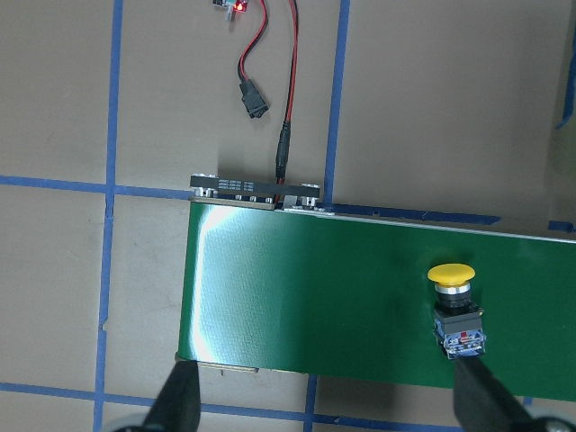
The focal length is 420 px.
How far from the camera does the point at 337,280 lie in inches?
15.09

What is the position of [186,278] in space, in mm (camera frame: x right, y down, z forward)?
(-97, 57, 390)

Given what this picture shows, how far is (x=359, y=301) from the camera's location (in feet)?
1.259

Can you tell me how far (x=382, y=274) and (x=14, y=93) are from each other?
0.434m

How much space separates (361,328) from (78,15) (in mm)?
436

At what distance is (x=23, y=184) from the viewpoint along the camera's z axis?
1.514 ft

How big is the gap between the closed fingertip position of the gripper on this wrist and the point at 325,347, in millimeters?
236

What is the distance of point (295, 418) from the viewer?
469 millimetres

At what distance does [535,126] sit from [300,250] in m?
0.284

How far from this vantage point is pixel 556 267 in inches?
14.84

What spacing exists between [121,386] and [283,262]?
0.256 m

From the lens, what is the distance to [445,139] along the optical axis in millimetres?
442

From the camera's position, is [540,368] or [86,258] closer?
[540,368]

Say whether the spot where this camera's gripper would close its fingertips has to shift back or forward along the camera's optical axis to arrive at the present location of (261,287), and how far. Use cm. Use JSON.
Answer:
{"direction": "forward", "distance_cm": 22.6}

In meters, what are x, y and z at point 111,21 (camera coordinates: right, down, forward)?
(-0.191, -0.210, 0.444)

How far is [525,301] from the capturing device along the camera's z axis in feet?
1.245

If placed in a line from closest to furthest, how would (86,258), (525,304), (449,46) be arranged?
(525,304) < (449,46) < (86,258)

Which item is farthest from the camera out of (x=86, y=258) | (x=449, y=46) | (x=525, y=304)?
(x=86, y=258)

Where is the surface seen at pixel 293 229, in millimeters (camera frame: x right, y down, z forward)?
(3, 11, 381)

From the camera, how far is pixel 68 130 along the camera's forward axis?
0.455 meters

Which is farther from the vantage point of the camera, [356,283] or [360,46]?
[360,46]

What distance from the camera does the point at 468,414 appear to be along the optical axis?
0.435ft

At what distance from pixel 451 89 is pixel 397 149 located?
0.083 metres

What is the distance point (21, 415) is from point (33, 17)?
0.448m

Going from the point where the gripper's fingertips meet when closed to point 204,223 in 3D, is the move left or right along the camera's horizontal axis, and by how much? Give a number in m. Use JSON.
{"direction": "left", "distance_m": 0.091}

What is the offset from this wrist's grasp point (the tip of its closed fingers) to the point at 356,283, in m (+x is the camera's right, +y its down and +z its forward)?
(0.048, 0.002, 0.223)

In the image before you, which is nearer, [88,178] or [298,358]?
[298,358]
